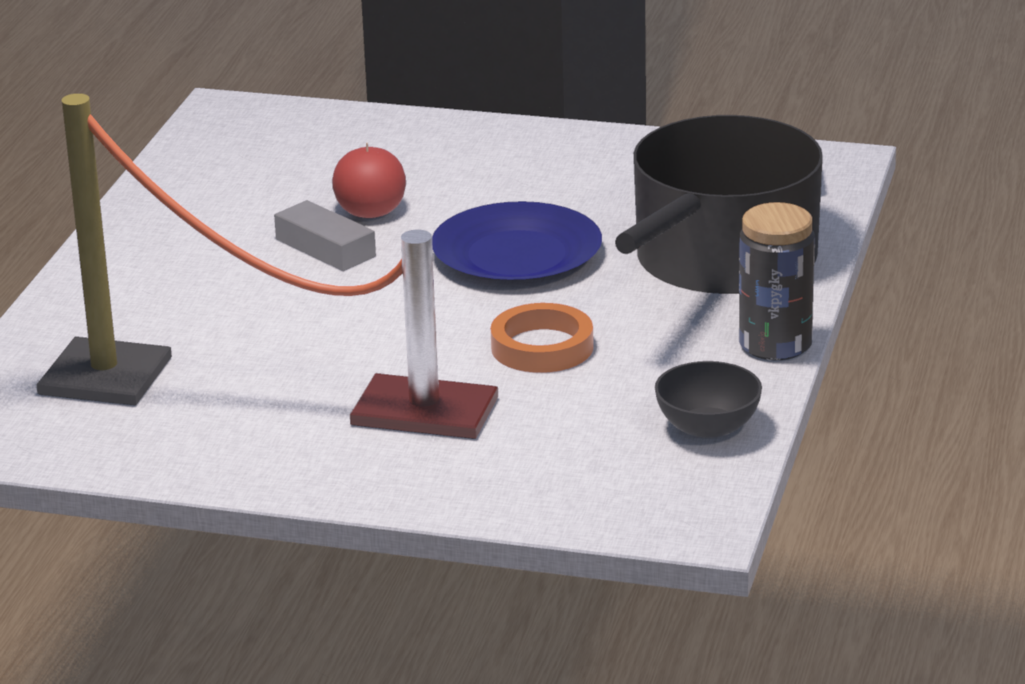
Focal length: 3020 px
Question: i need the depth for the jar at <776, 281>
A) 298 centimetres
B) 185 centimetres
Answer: A) 298 centimetres

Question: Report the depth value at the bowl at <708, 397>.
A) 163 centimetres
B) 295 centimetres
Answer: B) 295 centimetres

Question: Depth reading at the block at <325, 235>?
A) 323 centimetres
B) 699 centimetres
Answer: A) 323 centimetres

